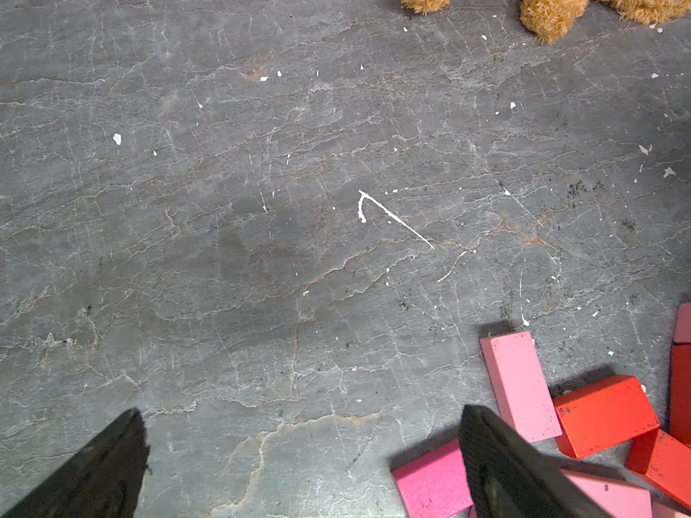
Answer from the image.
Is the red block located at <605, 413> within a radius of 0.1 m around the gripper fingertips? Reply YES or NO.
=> NO
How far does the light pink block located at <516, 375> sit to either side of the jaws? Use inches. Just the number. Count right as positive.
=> +5.2
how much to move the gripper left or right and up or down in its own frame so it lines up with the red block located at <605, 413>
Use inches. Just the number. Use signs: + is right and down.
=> +7.3, +3.8
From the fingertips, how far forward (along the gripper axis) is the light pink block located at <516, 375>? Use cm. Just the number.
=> 9.4
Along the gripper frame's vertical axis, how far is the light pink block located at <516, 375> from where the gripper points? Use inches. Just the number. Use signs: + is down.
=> +3.2
